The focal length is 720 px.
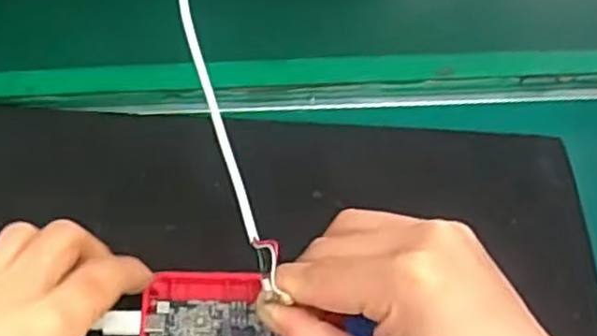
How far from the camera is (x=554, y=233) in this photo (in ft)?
1.227

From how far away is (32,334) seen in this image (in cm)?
23.6

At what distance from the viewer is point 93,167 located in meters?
0.369

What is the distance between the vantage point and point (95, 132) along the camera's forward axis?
38.2 cm

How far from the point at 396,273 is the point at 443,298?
0.017m

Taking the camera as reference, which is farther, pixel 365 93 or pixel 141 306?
pixel 365 93

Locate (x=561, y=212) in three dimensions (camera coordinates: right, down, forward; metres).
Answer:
(0.132, 0.022, 0.379)

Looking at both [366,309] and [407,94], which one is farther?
[407,94]

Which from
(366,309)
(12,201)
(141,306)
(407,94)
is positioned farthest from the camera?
(407,94)

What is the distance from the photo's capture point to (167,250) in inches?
13.39

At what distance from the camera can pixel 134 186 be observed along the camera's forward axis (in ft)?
1.199

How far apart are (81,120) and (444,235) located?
21.6 cm

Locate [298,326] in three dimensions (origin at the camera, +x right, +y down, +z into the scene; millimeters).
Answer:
(-1, 60, 279)

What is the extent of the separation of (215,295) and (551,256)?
168mm

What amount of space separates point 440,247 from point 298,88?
0.581ft

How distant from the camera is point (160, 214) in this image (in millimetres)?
355

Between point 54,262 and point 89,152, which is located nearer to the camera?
point 54,262

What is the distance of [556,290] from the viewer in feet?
1.194

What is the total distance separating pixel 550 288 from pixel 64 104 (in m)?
0.269

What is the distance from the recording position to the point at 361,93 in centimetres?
41.1

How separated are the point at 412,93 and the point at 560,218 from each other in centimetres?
10.1

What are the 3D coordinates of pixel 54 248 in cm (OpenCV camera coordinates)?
(-9.6, 3.2, 27.9)

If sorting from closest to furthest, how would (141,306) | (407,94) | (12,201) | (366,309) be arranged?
(366,309) < (141,306) < (12,201) < (407,94)
